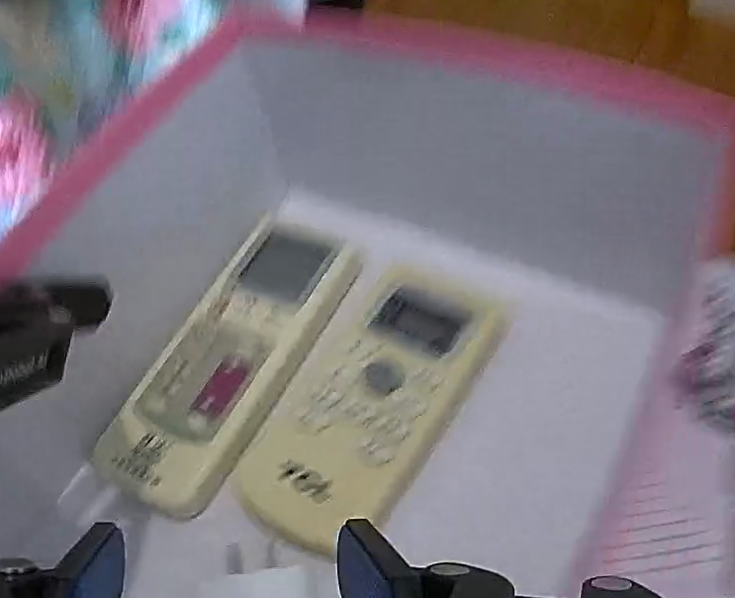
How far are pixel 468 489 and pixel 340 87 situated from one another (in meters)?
0.17

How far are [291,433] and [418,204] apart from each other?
0.12 meters

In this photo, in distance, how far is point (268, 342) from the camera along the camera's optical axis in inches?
11.89

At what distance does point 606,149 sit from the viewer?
25.5 cm

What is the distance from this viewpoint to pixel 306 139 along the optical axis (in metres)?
0.33

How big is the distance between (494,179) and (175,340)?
149mm

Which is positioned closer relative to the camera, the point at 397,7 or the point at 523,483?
the point at 523,483

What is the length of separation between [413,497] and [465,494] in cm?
1.9

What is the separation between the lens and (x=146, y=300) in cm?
31.4

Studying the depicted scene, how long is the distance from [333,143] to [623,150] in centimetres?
13.0

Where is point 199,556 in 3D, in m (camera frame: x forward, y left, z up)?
(0.262, 0.062, -0.097)

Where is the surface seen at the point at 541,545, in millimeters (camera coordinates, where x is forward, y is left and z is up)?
(248, -64, -84)

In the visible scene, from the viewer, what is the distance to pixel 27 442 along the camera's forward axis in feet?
0.88

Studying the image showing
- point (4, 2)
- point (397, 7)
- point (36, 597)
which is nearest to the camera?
point (36, 597)

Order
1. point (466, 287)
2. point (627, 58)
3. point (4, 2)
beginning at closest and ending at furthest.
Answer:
1. point (466, 287)
2. point (4, 2)
3. point (627, 58)

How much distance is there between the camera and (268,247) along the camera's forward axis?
33.4cm

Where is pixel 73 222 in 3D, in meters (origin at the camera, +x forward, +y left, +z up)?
(0.268, 0.111, 0.031)

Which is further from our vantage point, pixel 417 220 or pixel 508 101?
pixel 417 220

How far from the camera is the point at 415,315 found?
0.31m

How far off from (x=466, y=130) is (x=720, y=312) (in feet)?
0.44

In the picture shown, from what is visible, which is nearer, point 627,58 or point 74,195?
point 74,195

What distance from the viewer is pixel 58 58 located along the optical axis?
916 millimetres

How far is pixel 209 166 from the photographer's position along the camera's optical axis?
325mm
